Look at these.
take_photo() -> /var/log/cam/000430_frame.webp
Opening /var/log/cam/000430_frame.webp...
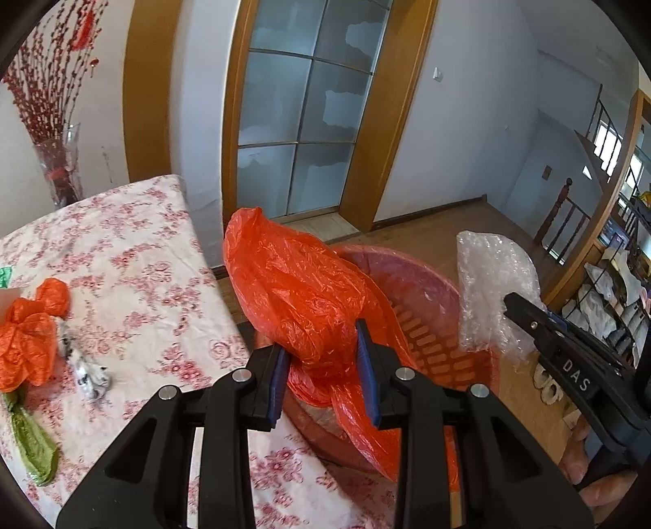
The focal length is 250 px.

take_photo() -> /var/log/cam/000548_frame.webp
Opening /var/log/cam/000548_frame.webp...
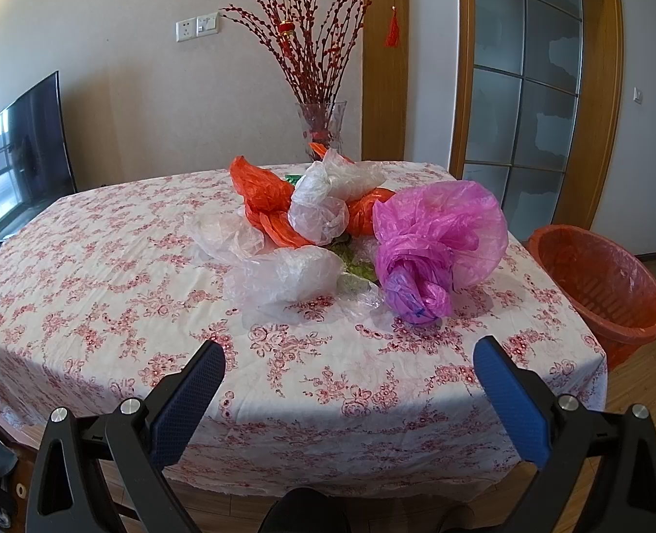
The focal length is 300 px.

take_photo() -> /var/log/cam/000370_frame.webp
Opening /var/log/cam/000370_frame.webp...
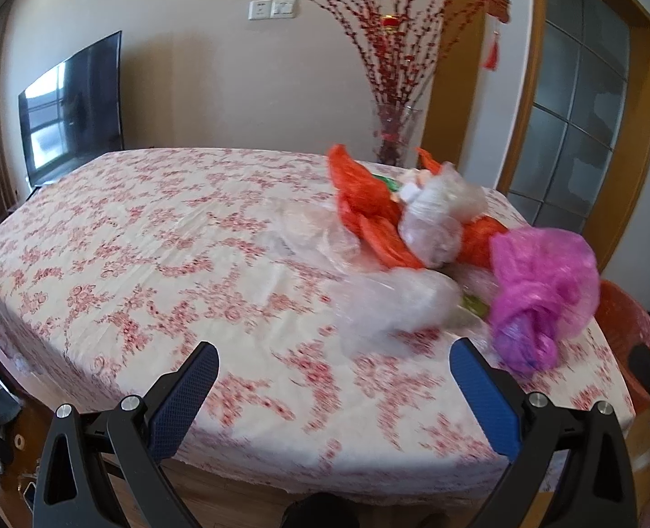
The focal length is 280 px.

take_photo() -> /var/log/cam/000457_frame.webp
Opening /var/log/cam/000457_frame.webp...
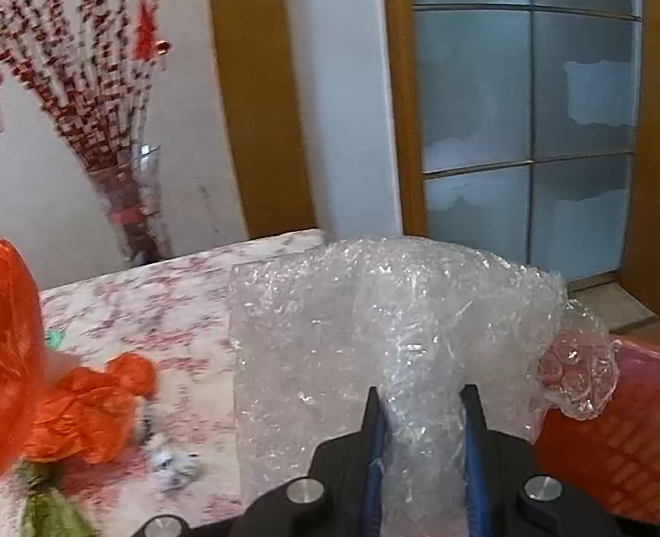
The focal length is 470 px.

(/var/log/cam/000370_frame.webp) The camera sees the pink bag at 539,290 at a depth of 173 millimetres.
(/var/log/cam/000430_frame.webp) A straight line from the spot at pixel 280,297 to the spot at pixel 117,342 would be 182 millimetres long.
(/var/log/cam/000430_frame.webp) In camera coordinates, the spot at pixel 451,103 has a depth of 1388 millimetres.
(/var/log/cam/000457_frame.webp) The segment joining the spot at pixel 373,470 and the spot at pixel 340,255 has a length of 68 millimetres.
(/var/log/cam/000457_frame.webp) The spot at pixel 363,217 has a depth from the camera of 1104 millimetres.
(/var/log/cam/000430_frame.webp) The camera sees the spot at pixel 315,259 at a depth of 126 millimetres.
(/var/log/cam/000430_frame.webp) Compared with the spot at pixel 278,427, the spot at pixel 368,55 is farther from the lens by 968 millimetres.
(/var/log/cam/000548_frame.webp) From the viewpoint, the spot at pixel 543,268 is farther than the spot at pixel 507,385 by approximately 244 millimetres.
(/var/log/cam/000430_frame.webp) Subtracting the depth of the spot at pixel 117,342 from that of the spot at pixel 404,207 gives 1769 millimetres.
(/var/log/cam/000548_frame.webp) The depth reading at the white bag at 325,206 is 315 millimetres.
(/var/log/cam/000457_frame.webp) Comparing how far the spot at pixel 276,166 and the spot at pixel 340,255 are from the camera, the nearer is the spot at pixel 340,255.
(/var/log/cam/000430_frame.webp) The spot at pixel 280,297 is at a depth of 107 millimetres.
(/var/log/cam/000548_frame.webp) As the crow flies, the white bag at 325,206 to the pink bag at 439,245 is 131 millimetres.
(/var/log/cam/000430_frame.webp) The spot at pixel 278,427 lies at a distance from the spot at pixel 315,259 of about 125 millimetres.
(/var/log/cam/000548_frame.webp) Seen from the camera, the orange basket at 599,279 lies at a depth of 407 millimetres.
